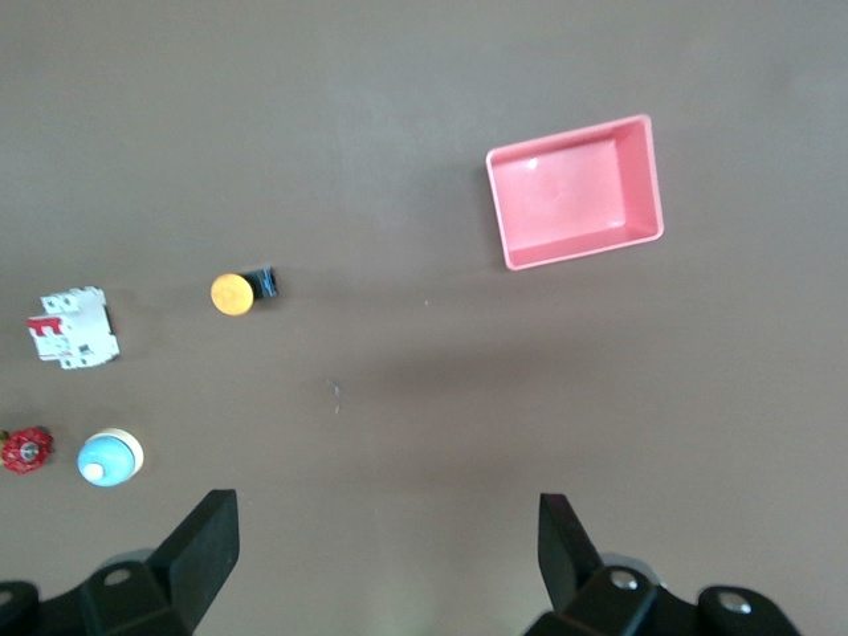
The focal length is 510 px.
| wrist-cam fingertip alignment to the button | 0.167 m to the left, then 0.050 m up |
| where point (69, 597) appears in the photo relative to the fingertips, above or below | below |
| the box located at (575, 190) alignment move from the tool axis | 0.164 m to the right, then 0.149 m up |
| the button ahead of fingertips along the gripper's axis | 0.319 m |
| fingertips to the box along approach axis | 0.372 m |
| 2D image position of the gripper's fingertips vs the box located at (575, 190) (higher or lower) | lower |
